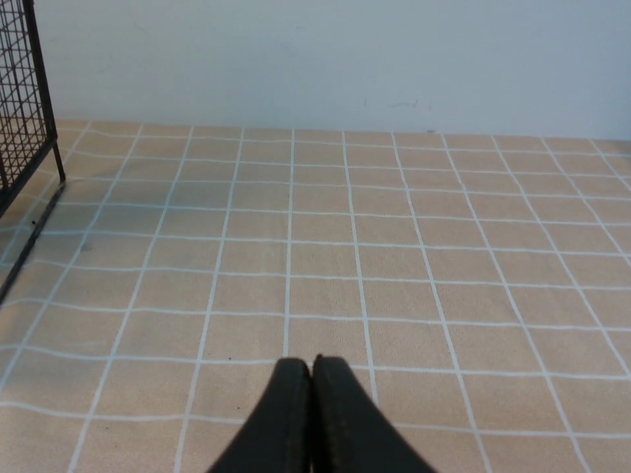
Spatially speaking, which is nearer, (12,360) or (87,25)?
(12,360)

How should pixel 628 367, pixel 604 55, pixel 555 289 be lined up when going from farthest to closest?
pixel 604 55, pixel 555 289, pixel 628 367

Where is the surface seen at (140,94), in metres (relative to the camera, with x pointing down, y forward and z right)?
(-0.132, 0.550, -0.162)

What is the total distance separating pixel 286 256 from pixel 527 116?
0.295 meters

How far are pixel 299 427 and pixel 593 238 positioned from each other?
0.413 meters

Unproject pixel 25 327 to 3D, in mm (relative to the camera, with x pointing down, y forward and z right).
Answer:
(53, 340, -168)

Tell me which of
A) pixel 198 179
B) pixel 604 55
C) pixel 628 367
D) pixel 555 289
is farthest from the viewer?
pixel 604 55

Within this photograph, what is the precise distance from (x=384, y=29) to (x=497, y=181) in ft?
0.529

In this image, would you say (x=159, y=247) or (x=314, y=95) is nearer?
(x=159, y=247)

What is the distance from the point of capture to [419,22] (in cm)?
51.5

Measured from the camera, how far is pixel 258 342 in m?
0.341

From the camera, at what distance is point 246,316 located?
14.12 inches

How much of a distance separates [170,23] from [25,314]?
0.287 meters

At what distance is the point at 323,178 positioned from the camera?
49.6 cm

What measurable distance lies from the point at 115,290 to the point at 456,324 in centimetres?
21.2

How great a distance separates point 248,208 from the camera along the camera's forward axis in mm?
455

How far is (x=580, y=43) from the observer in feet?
1.729

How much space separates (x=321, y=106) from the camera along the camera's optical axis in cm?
55.9

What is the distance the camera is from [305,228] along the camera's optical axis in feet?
1.435

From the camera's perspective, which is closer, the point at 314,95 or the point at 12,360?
the point at 12,360

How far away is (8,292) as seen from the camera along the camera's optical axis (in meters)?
0.362

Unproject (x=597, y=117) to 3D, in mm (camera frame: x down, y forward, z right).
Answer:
(-110, 567, 261)
